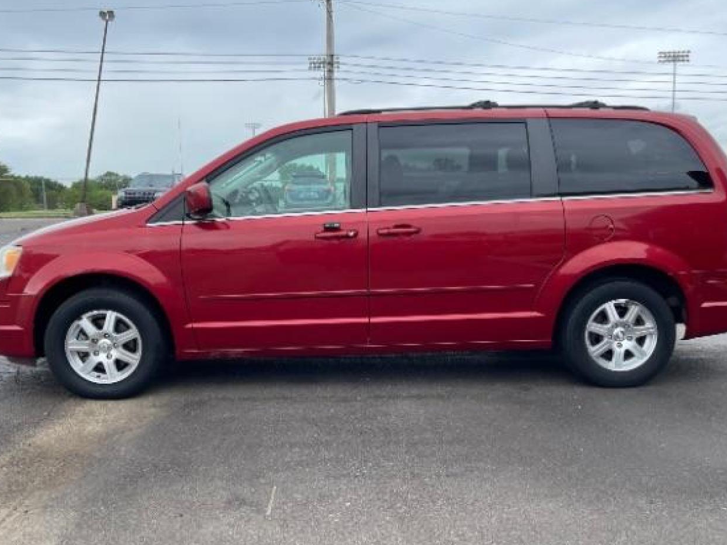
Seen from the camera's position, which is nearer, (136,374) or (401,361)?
(136,374)

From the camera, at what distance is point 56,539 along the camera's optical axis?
3.02 metres

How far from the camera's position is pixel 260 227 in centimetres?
483

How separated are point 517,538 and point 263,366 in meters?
3.16

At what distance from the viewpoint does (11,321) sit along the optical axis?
4.86m

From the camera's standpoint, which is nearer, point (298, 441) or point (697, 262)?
point (298, 441)

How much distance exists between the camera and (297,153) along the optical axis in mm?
4999

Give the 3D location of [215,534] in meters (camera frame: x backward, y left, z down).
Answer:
(-3.05, 0.61, 1.08)

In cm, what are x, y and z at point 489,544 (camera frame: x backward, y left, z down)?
(-294, -50, 109)

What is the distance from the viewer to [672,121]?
5.19 meters

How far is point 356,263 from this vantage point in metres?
4.84

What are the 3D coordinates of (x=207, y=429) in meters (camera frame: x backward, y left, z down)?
(-4.33, 0.92, 0.92)

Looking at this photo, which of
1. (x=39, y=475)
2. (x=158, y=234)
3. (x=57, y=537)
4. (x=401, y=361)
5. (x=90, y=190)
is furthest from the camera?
(x=90, y=190)

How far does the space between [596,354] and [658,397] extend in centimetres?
48

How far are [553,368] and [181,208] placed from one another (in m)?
3.01

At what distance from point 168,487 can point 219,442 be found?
2.01ft

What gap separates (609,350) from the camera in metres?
5.08

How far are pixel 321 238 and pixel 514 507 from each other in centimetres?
221

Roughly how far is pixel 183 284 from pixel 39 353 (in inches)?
44.2

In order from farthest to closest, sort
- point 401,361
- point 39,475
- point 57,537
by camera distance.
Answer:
point 401,361
point 39,475
point 57,537

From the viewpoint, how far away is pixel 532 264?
4.93m

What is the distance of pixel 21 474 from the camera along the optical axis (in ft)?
12.2

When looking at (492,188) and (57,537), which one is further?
(492,188)
